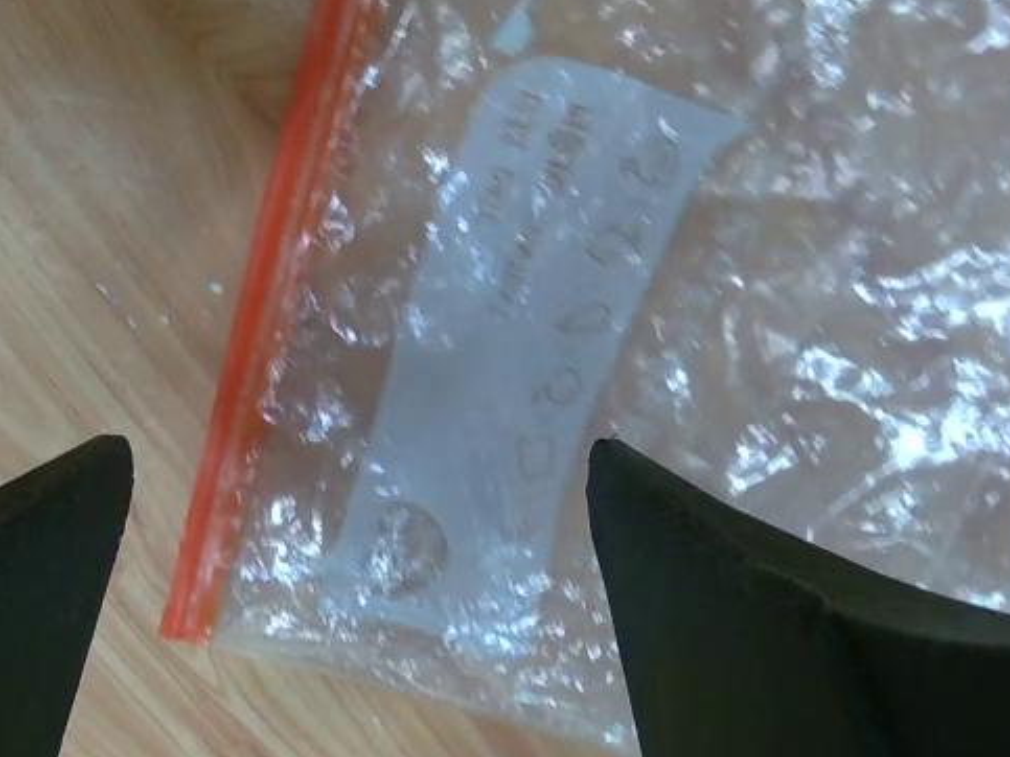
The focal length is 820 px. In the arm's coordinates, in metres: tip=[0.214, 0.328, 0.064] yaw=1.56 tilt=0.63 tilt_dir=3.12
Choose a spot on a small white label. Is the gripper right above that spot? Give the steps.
Small white label: pixel (580, 164)
Spot straight below the gripper: (361, 391)
Gap right in the picture: about 0.047 m
Gap up in the picture: about 0.053 m
Picture right, in the arm's axes = (cos(yaw), sin(yaw)) = (cos(1.56), sin(1.56)) = (0.011, 1.000)
Picture up, in the arm's axes = (-sin(yaw), cos(yaw)) = (-1.000, 0.011)
Move = gap right * picture right + gap up * picture up = 0.047 * (0.011, 1.000) + 0.053 * (-1.000, 0.011) = (-0.052, 0.048) m
New position = tip + move = (0.214, 0.328) + (-0.052, 0.048) = (0.162, 0.376) m
Length of the move = sqrt((-0.052)^2 + 0.048^2) = 0.071 m
Lined up (within 0.02 m)? 0.071 >= 0.02, so no
